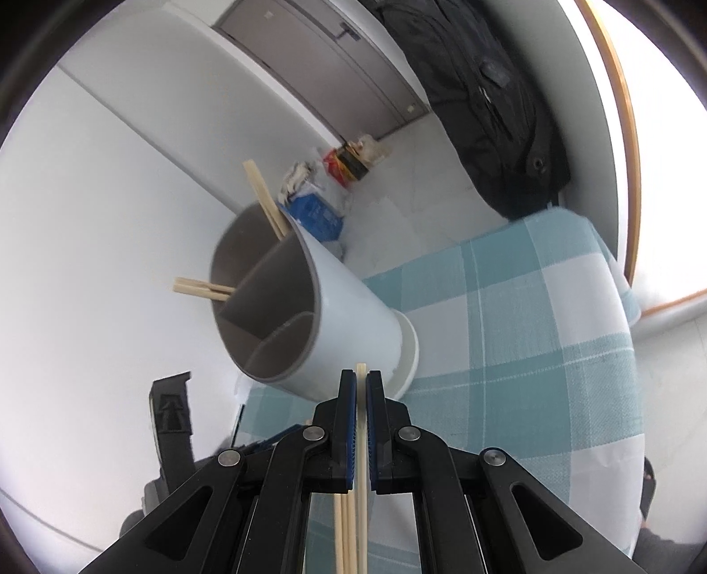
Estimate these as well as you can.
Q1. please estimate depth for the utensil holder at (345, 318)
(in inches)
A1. 6.8 inches

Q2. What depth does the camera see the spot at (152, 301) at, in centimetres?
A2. 87.2 centimetres

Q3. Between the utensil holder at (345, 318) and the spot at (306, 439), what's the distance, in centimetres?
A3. 10.4 centimetres

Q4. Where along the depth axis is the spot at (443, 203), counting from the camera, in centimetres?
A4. 105.1 centimetres

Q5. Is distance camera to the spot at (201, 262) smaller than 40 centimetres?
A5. No

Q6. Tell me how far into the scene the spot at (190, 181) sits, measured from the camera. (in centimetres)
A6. 112.4 centimetres

